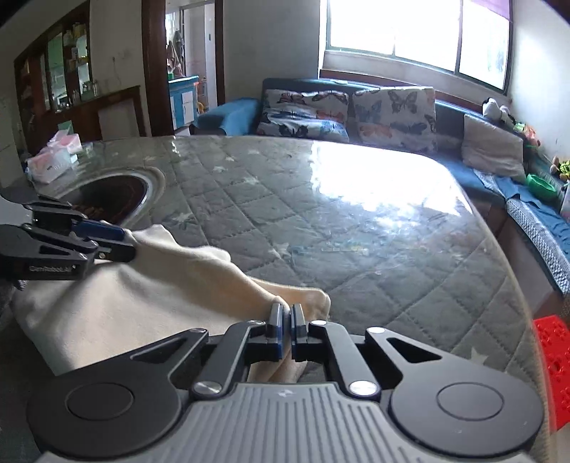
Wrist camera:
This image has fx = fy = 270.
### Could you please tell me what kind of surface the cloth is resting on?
A dark grey tabletop

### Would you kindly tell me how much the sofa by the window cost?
I'm sorry, but the sofa's price can't be told from a photo.

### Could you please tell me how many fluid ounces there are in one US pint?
There are 16 US fluid ounces in one US pint.

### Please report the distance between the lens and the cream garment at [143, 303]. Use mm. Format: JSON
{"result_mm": 179}

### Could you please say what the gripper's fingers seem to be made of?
They seem to be made of black plastic.

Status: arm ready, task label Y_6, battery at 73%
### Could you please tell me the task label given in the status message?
Y_6

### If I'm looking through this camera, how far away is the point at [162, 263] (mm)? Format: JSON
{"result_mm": 205}

